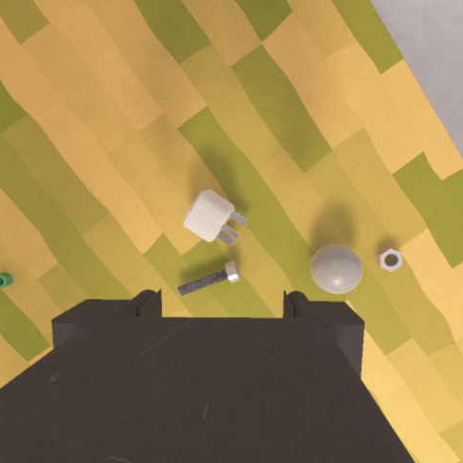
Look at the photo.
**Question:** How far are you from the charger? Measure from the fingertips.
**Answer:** 7.0 cm

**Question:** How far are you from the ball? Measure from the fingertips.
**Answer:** 9.6 cm

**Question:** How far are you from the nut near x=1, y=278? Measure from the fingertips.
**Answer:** 24.2 cm

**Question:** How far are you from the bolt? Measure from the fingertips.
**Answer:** 7.3 cm

